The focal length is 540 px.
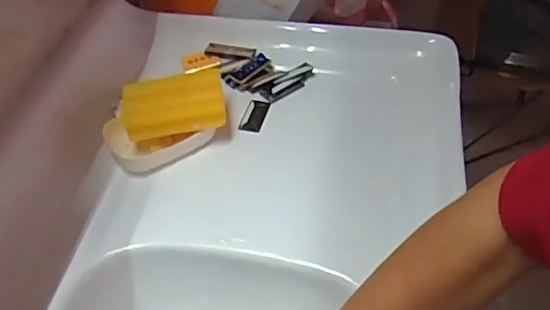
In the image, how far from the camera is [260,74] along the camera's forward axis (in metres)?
0.678

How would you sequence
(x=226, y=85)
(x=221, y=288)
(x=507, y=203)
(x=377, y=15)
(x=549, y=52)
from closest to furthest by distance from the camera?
(x=507, y=203), (x=221, y=288), (x=226, y=85), (x=377, y=15), (x=549, y=52)

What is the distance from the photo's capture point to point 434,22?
4.275ft

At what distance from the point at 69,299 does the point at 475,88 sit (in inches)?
48.02

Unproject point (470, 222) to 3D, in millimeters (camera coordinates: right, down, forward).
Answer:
(133, 46, 368)

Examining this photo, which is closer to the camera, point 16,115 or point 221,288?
point 221,288

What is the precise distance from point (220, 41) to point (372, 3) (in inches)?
16.80

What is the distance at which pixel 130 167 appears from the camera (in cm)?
58.3

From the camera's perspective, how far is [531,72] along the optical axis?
1.371 metres

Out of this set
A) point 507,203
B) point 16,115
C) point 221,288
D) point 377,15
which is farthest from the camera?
point 377,15

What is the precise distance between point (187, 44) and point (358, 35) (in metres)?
0.230

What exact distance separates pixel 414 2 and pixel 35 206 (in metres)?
0.975

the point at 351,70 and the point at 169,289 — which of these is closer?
the point at 169,289

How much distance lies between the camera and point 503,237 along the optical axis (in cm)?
35.7

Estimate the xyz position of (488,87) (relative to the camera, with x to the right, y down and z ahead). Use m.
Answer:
(0.560, -0.177, 1.424)

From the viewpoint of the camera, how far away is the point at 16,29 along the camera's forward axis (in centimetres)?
57.4

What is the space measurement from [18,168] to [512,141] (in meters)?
1.302

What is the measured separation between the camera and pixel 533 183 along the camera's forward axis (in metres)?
0.330

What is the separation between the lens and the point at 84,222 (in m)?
0.581

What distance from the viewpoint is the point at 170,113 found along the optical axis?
22.17 inches

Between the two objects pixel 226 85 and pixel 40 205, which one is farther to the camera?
pixel 226 85

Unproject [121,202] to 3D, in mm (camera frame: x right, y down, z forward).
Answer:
(-167, 52, 590)

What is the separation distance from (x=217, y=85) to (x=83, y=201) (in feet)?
0.639
